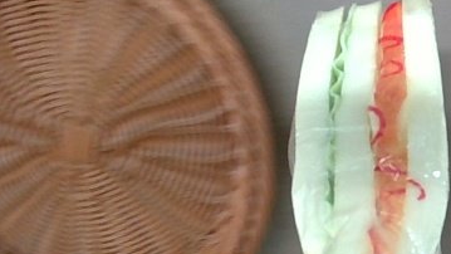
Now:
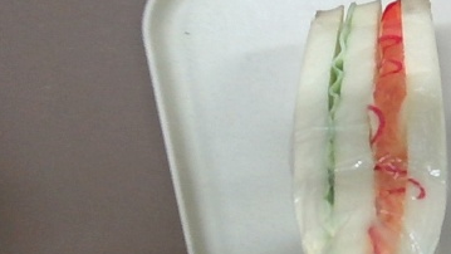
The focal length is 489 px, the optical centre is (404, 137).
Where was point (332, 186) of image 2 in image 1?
moved
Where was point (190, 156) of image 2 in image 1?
out of view
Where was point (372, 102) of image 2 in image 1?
moved
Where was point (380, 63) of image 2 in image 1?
moved
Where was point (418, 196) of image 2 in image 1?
moved
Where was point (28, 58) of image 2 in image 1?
hidden
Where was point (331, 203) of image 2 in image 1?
moved
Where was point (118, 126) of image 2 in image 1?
out of view
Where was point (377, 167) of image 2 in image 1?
moved
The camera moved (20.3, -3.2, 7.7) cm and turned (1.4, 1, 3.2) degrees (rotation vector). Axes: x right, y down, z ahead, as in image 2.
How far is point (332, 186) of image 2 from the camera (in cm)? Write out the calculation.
Same point in image 1: it moved, so can't triangulate
Estimated depth ≈ 14.4 cm
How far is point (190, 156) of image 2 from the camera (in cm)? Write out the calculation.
Same point in image 1: out of view, so can't triangulate
Estimated depth ≈ 26.7 cm
